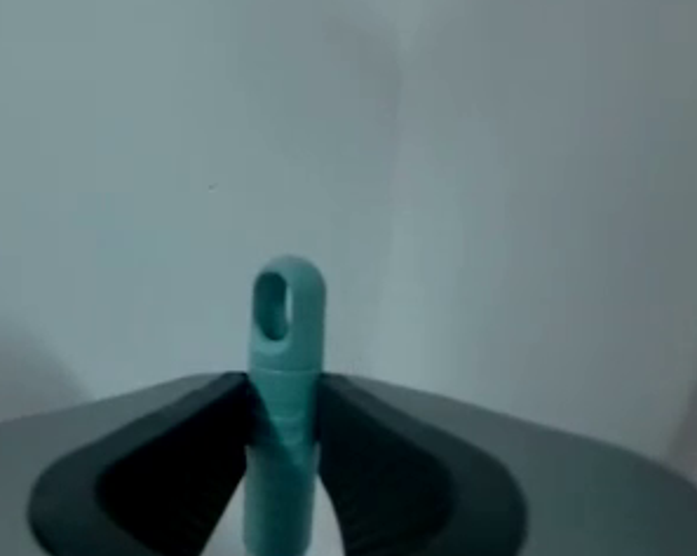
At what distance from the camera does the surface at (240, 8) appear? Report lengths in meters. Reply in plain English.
Roughly 0.123 m.
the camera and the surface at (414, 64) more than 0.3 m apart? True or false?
False
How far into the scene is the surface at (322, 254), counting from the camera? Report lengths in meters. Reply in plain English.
Estimated at 0.172 m.
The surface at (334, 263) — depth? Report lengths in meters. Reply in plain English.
Somewhere near 0.175 m.
